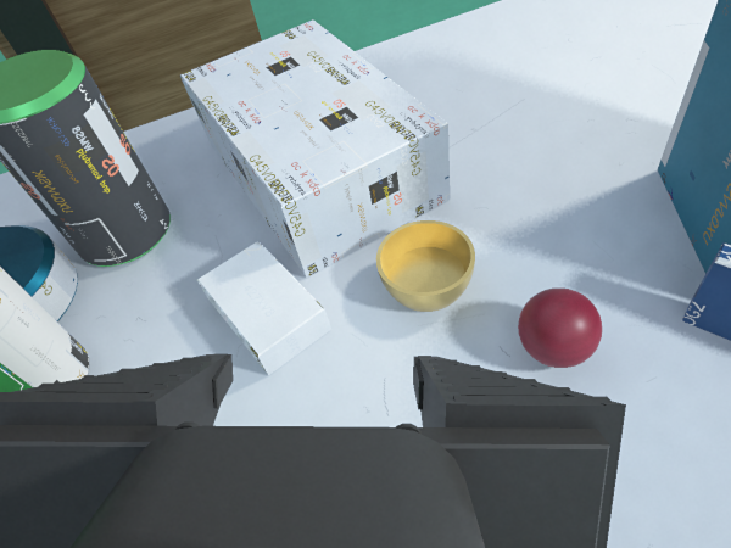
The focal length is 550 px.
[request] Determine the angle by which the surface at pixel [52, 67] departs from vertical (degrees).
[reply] 90
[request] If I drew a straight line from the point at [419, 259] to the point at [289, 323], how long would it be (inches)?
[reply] 3.5
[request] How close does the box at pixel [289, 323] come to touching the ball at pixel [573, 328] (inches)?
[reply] 4.0
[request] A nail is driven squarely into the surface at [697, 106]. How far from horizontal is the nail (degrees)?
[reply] 0
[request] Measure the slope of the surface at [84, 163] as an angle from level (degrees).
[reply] 90
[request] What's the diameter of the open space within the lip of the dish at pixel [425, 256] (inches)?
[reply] 2.0
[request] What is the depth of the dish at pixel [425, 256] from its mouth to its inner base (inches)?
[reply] 0.7
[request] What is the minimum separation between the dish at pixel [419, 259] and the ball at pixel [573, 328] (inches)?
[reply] 1.3
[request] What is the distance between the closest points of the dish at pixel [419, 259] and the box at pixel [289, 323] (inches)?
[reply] 1.4
